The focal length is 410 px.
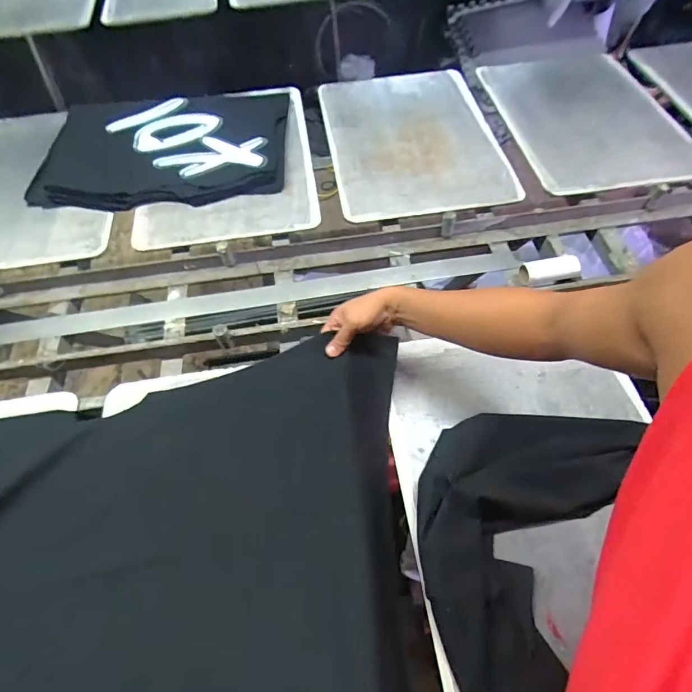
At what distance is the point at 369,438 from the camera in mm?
670

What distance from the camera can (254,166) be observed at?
3.175ft

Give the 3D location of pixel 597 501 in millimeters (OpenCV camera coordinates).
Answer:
(347, 214, 563)

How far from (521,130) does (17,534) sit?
1.305 meters

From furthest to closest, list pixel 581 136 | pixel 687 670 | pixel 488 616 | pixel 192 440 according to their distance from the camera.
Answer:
pixel 581 136 > pixel 192 440 > pixel 488 616 > pixel 687 670

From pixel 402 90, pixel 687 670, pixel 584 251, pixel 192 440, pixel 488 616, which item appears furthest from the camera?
pixel 584 251

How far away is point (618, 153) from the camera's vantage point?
40.20 inches

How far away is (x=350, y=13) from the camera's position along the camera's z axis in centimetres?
199.9

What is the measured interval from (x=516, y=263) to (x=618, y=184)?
0.350 m

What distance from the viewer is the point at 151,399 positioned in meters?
0.683

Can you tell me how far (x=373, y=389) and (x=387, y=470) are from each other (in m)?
0.134

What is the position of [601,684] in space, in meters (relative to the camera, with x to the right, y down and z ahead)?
(0.173, 0.229, 0.276)

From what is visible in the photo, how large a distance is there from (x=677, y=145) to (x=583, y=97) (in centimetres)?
34.3

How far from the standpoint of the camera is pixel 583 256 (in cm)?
157.3

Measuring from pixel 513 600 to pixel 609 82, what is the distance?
1.470m

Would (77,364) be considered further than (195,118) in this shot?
No

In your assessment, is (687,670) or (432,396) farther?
(432,396)

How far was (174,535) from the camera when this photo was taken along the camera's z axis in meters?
0.597

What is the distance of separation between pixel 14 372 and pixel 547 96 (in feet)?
4.798

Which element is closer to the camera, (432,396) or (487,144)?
(432,396)

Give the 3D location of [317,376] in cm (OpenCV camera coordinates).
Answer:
(-4.6, 4.9, 65.7)

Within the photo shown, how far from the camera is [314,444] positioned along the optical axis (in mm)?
666

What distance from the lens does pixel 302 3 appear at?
182.4cm
